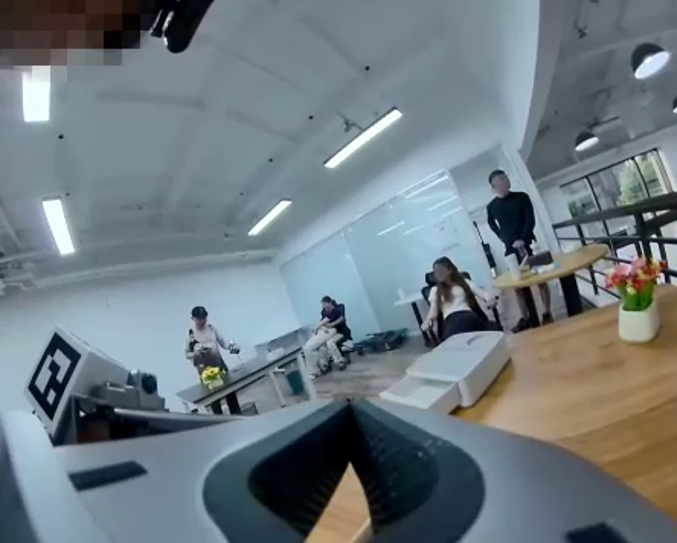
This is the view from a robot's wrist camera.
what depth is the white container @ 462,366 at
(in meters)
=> 0.495 meters.
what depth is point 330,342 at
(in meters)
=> 3.696 meters.
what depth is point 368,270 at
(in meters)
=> 4.170 meters.
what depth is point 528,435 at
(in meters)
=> 0.274 meters.
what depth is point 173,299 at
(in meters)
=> 3.911 meters.
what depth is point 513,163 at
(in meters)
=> 2.604 meters.
